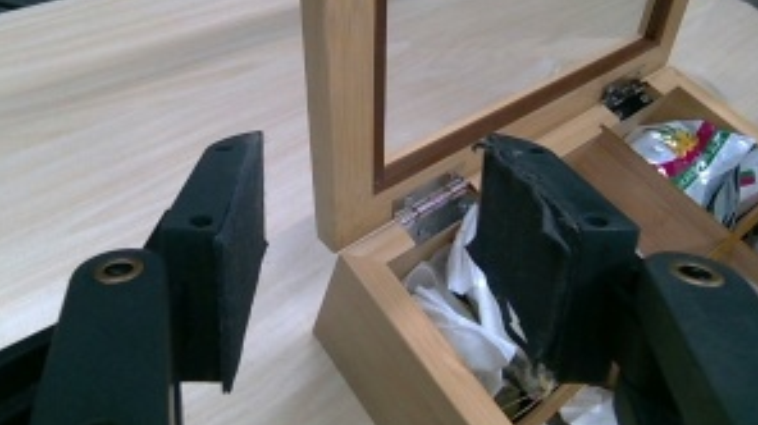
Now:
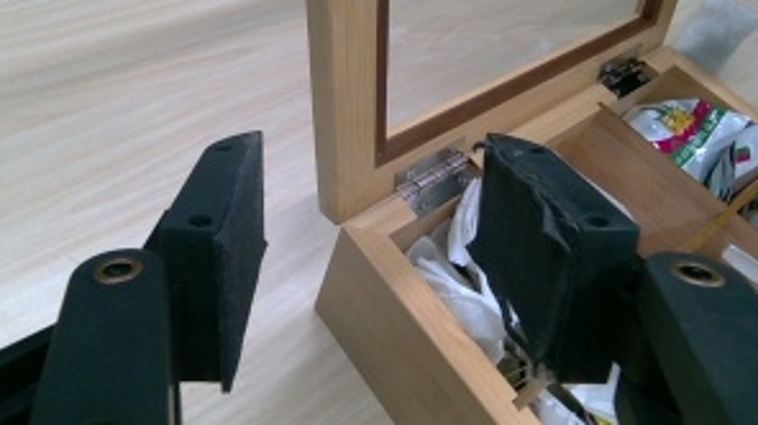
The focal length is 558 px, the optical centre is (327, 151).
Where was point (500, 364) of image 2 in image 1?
[498, 396]
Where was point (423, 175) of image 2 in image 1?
[422, 201]
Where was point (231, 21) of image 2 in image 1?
[233, 38]
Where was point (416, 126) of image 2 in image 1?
[415, 152]
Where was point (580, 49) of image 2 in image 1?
[582, 71]
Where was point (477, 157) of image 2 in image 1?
[476, 180]
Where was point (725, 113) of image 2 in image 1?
[730, 136]
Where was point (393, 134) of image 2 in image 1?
[391, 160]
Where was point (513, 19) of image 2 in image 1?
[513, 43]
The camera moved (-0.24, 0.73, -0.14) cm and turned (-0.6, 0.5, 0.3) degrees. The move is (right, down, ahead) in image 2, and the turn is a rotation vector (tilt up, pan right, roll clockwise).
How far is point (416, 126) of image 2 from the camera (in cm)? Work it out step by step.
Match in image 1: (415, 152)
Lens distortion: small
With the camera's turn undone = (415, 152) rotated by (0.6, -0.5, -0.3) degrees = (410, 146)
Disparity in y = 146 - 126 = 20 px
Pixels from centre = 146 - 151 = -5 px
Depth = (focal length * move down - pixels from centre * move ahead) / disparity = (558 * 0.73 - (-5) * (-0.14)) / 20 = (407.34 - 0.7) / 20 = 406.64 / 20 = 20.3 cm
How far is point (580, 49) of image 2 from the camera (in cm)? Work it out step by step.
Match in image 1: (582, 71)
Lens distortion: small
With the camera's turn undone = (582, 71) rotated by (0.6, -0.5, -0.3) degrees = (576, 64)
Disparity in y = 64 - 49 = 15 px
Pixels from centre = 64 - 151 = -87 px
Depth = (focal length * move down - pixels from centre * move ahead) / disparity = (558 * 0.73 - (-87) * (-0.14)) / 15 = (407.34 - 12.18) / 15 = 395.16 / 15 = 26.3 cm
